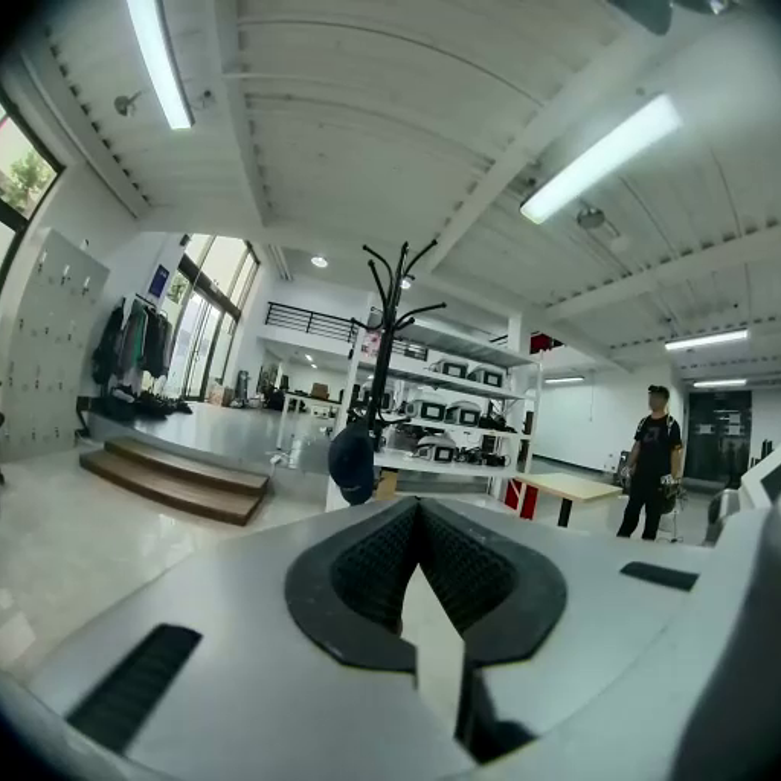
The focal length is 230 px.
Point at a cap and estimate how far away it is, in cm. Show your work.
Pixel: (351, 456)
Opposite edges: (328, 464), (372, 461)
Apparent size = sqrt((372 - 328)^2 + (464 - 461)^2) = 44 px
Physical size: about 12.7 cm
Distance from the camera = focal length * physical size / apparent size = 230 * 12.7 / 44 = 66.4 cm
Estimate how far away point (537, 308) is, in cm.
299.3
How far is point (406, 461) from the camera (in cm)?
189.6
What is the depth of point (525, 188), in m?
1.32
